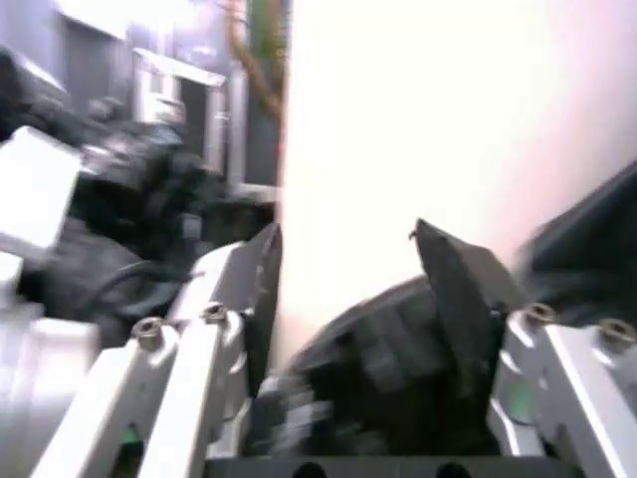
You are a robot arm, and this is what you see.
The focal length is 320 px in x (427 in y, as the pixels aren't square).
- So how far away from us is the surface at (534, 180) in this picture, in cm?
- Its depth is about 38.2 centimetres.
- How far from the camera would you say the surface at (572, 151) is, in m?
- It's 0.355 metres away.
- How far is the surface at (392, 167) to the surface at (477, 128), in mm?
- The distance is about 133 millimetres.
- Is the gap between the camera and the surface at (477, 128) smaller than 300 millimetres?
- No
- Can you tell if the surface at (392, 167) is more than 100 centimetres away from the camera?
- No
